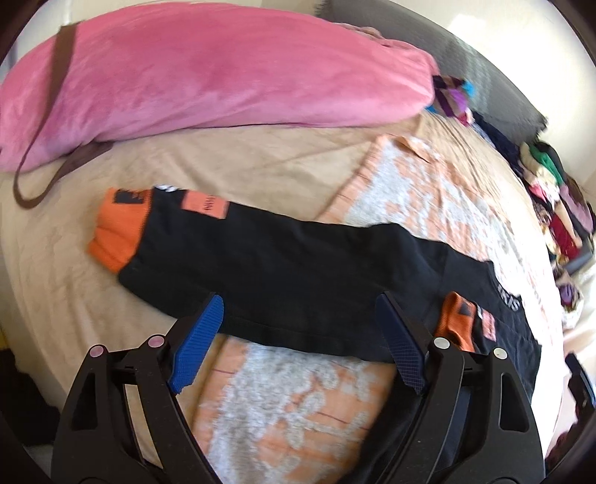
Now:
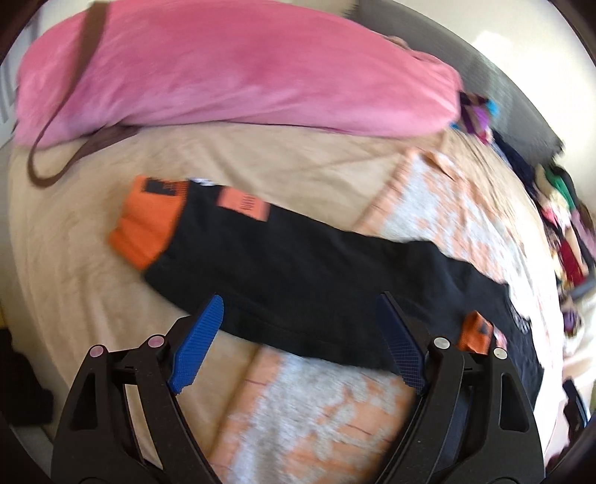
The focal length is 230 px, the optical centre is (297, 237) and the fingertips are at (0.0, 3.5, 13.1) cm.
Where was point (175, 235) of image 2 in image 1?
[143, 239]
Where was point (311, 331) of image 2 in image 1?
[272, 321]
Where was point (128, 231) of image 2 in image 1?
[103, 240]
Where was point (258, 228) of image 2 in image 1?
[220, 226]
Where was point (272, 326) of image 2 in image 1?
[235, 317]
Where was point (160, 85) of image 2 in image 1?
[126, 101]
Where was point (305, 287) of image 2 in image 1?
[265, 278]
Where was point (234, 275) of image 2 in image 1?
[198, 272]
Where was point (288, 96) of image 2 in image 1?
[246, 97]
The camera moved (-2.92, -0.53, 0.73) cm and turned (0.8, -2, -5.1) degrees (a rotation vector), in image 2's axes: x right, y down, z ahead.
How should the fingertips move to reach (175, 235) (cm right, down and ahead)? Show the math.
In image 1: (143, 239)
Lens distortion: too large to triangulate
Depth by eye ≈ 15.8 cm
Right of the camera ≈ -9.3 cm
Down from the camera ≈ -0.2 cm
From the fingertips = (right, down, depth) − fingertips = (-9.3, -0.2, 15.8) − (0.0, 3.5, 13.1) = (-9.3, -3.7, 2.7) cm
Is that point where the fingertips would close? no
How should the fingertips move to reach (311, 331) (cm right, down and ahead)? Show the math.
In image 1: (272, 321)
Lens distortion: too large to triangulate
Depth by eye ≈ 15.8 cm
Right of the camera ≈ 1.0 cm
Down from the camera ≈ 6.9 cm
From the fingertips = (right, down, depth) − fingertips = (1.0, 6.9, 15.8) − (0.0, 3.5, 13.1) = (1.0, 3.4, 2.7) cm
Is that point where the fingertips would close? no
